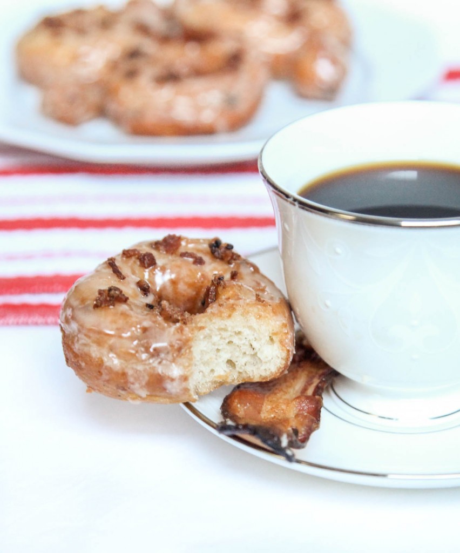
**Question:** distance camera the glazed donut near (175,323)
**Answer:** 39.1cm.

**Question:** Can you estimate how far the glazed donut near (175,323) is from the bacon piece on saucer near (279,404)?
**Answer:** 4.5cm.

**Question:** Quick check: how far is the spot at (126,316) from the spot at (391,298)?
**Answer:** 8.8cm.

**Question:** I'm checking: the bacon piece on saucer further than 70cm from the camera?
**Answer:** Nope.

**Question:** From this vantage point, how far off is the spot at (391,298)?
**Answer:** 37.4cm.

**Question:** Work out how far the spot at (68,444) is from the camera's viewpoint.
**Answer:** 40.9cm.

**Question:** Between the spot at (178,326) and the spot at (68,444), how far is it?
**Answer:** 6.3cm.

